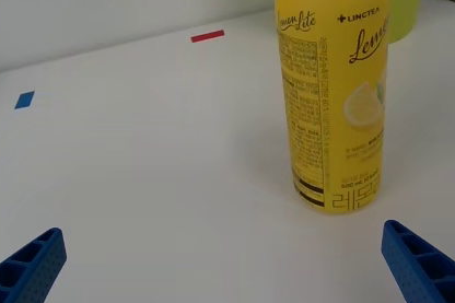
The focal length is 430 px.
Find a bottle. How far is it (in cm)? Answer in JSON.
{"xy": [331, 14], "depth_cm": 21.6}
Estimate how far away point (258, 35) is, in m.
0.565
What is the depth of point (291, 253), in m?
0.285
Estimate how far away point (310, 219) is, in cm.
30.7
